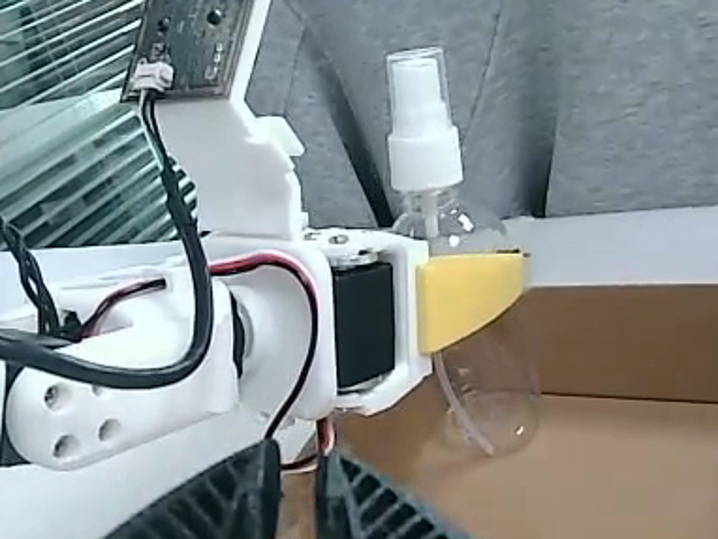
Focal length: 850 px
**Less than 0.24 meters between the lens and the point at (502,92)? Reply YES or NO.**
NO

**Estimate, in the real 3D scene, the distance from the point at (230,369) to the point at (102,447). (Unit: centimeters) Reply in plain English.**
From the point at (230,369) to the point at (102,447) it is 3.7 centimeters.

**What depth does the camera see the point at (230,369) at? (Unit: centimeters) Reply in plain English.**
The point at (230,369) appears at a camera distance of 20.8 centimeters.

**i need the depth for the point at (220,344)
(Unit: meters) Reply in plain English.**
The point at (220,344) lies at roughly 0.204 meters from the camera.

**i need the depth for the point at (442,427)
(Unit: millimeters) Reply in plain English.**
The distance between the lens and the point at (442,427) is 353 millimeters.

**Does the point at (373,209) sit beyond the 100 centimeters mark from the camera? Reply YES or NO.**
NO

